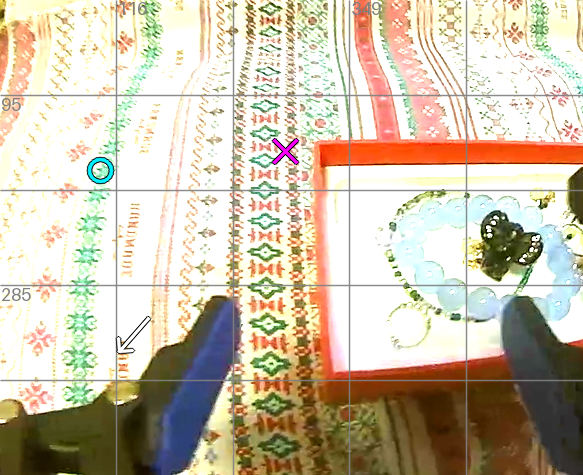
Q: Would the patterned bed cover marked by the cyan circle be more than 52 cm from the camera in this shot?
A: No.
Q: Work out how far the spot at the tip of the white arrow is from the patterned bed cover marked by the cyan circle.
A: Around 10.4 cm.
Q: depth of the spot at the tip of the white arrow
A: Around 18.3 cm.
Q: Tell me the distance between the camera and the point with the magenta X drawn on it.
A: Around 23.2 cm.
